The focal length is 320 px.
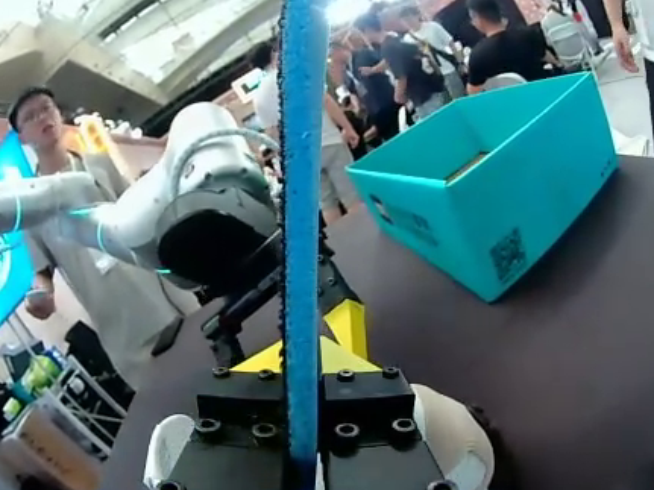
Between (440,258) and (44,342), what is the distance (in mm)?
2585

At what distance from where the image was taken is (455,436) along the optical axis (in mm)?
120

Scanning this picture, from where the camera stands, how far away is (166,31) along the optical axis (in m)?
4.52

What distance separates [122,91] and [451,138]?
6646 mm

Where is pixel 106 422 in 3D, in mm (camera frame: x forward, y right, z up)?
(1478, -1397, -1202)

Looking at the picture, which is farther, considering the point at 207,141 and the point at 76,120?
the point at 76,120

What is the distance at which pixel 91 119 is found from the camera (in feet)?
13.02

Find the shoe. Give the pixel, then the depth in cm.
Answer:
(462,448), 11.7 cm

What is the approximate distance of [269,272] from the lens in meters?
0.25

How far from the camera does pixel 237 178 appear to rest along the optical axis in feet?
0.96

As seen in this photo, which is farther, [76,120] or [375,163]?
[76,120]

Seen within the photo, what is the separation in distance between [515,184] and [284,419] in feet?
0.96

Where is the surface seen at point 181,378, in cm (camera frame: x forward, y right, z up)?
(53.4, -27.6, -26.4)

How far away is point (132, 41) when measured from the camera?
14.030ft

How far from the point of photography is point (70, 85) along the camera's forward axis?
3642 mm

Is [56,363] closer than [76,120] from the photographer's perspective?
Yes

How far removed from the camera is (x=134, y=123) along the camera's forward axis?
5860 mm

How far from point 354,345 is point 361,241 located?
0.46 metres

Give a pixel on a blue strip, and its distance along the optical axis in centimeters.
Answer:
(302, 150), 5.3 centimeters
